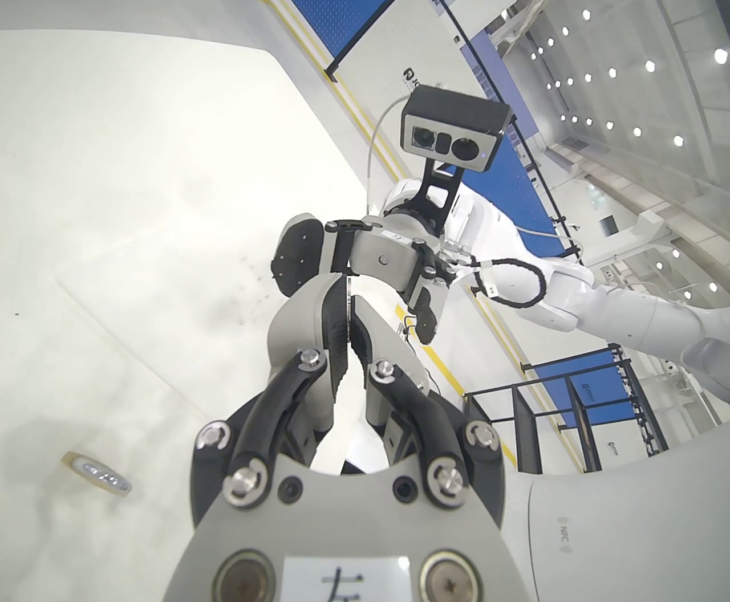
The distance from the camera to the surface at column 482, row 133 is 163 mm.
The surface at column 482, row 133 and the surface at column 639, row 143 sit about 6816 mm from each other.
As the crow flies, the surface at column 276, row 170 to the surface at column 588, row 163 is 6220 mm.
